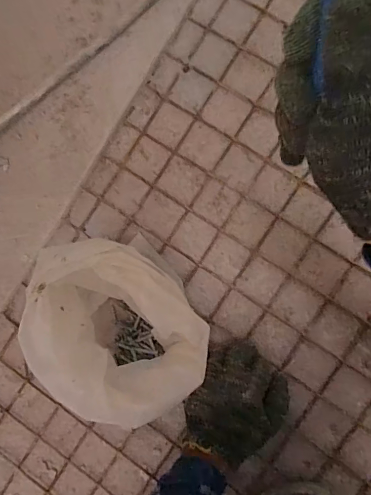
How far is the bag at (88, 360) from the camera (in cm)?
42.7
